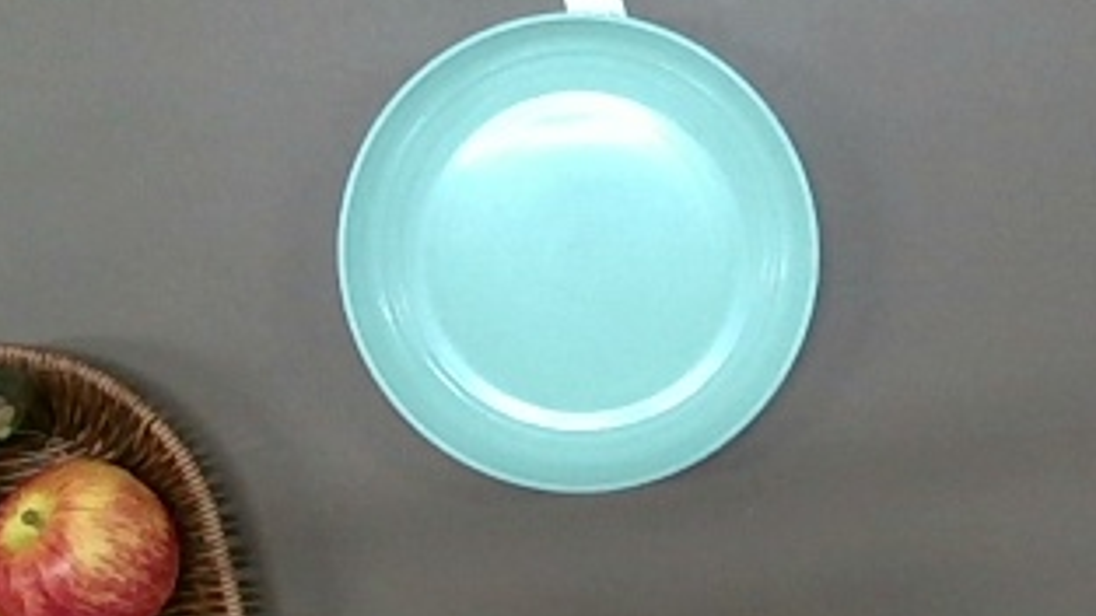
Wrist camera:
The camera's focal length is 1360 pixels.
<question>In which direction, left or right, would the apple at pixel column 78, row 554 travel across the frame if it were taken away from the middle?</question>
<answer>Left.</answer>
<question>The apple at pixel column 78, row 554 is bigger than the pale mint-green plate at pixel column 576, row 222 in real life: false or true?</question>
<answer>False.</answer>
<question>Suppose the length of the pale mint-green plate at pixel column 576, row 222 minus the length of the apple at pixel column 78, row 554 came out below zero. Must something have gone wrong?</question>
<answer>Yes.</answer>
